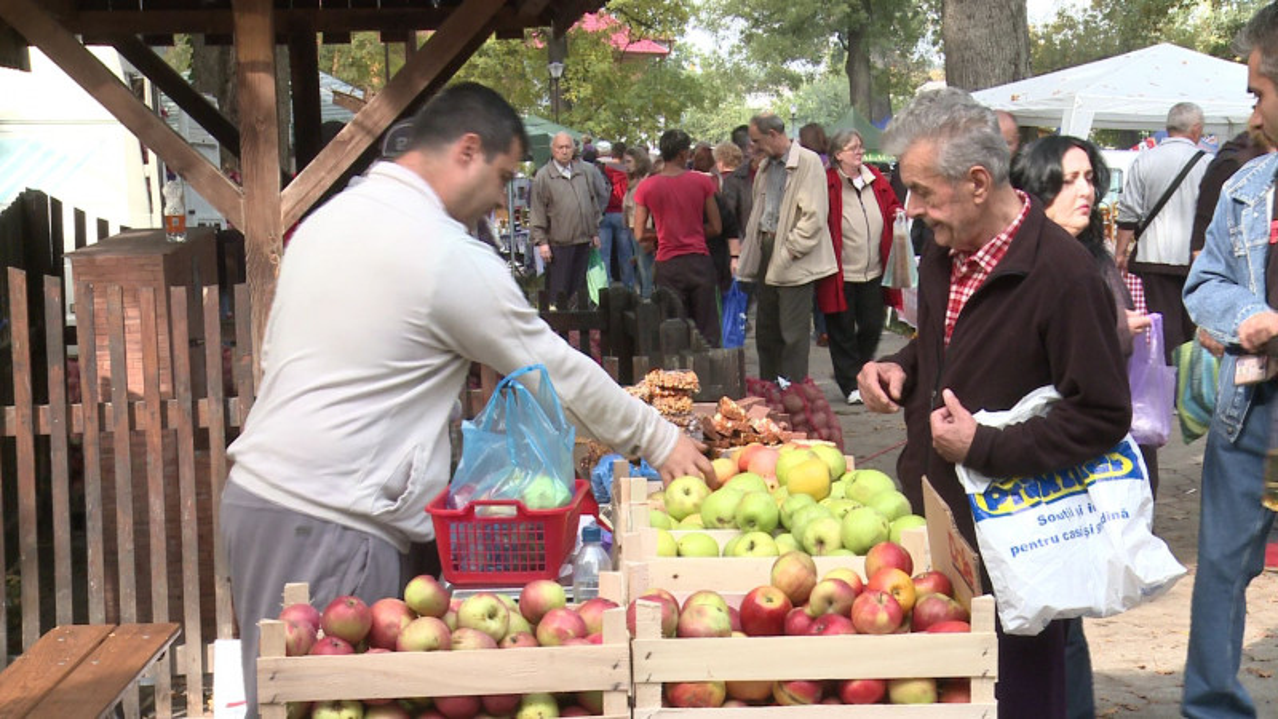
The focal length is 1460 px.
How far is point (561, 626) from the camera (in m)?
2.889
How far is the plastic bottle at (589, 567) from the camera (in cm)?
369.3
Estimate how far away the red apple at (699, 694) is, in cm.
283.8
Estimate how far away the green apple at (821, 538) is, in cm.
359.0
